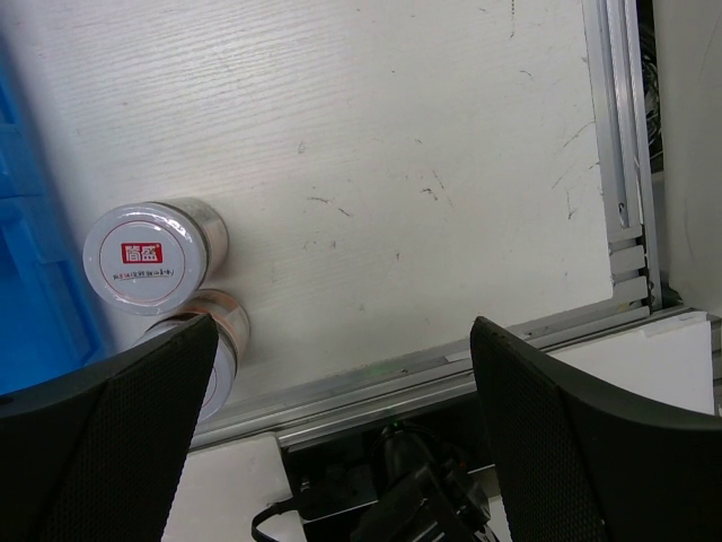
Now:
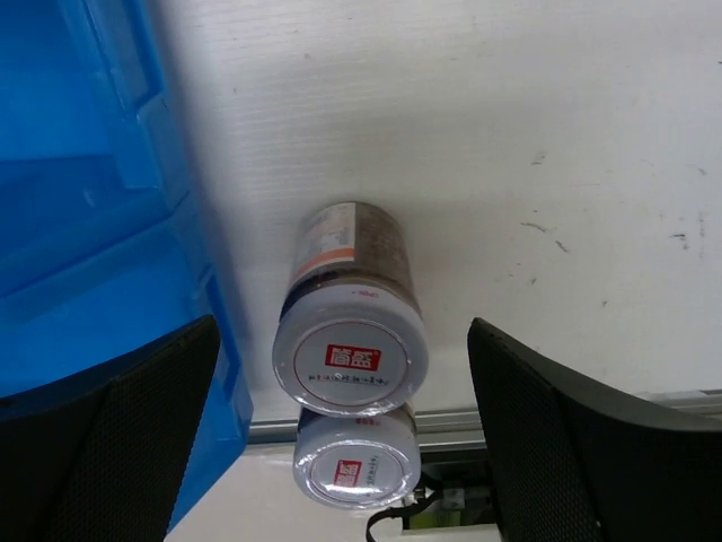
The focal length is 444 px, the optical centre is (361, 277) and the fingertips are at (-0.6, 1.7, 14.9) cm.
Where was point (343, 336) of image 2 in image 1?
[131, 235]
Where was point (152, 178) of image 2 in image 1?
[2, 169]
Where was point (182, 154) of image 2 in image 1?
[34, 168]
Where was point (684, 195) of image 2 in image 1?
[415, 160]
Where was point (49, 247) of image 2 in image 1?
out of view
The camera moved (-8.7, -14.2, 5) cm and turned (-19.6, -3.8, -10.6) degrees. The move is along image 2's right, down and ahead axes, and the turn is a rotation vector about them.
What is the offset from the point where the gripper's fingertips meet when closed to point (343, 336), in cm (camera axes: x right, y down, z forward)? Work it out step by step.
Match in image 1: (131, 235)
Lens distortion: small
Without the rotation = (131, 235) rotated by (19.6, 3.8, 10.6) degrees = (171, 30)
Disparity in y = 30 - 336 = -306 px
Pixels from centre = 30 - 277 = -247 px
Depth = (focal length × move down - pixels from centre × move ahead) / disparity = (444 × (-14.2) - (-247) × 5) / (-306) = (-6304.8 - (-1235)) / (-306) = -5069.8 / (-306) = 16.6 cm
Right of the camera = (x - centre x) × depth / focal length = (343 - 361) × 16.6 / 444 = -0.7 cm
Down from the camera = (y - centre y) × depth / focal length = (336 - 277) × 16.6 / 444 = 2.2 cm
From the fingertips = (right, down, depth) - fingertips = (-0.7, 2.2, 16.6) - (-0.6, 1.7, 14.9) = (-0.1, 0.5, 1.7) cm
Between the fingers? maybe
